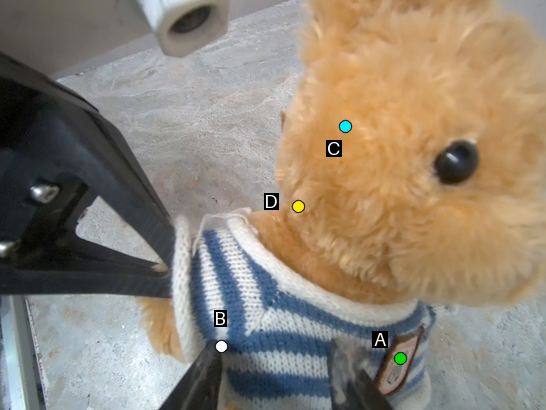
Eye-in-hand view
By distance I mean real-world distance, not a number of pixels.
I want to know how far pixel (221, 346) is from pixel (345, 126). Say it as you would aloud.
nine centimetres

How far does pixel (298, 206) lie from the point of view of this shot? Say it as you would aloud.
nine centimetres

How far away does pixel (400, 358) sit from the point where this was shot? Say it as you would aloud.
nine centimetres

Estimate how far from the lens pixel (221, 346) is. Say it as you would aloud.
eight centimetres

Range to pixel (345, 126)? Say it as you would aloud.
eight centimetres

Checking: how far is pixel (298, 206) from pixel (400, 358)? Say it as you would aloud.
seven centimetres

